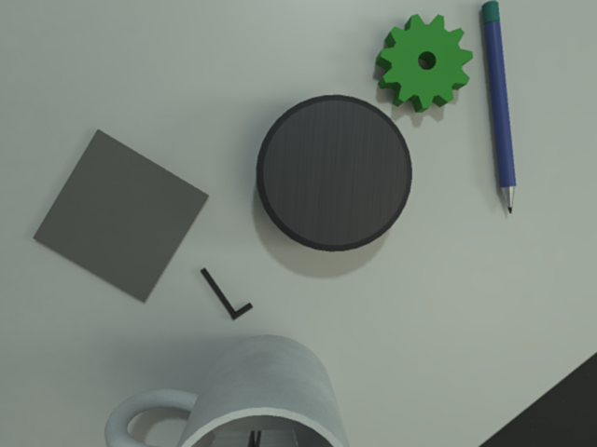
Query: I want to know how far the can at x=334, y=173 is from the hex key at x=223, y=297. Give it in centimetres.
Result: 10.1
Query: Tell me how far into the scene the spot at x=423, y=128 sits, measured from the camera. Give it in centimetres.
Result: 29.0
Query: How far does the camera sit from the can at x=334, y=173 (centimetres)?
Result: 25.4
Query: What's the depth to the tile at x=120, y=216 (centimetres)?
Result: 28.1
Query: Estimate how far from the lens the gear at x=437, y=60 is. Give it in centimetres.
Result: 27.3
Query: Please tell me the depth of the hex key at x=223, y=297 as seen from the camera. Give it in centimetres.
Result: 28.6
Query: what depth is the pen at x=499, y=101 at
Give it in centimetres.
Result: 28.2
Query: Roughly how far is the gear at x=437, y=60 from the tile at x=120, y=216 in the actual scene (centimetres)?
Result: 20.5
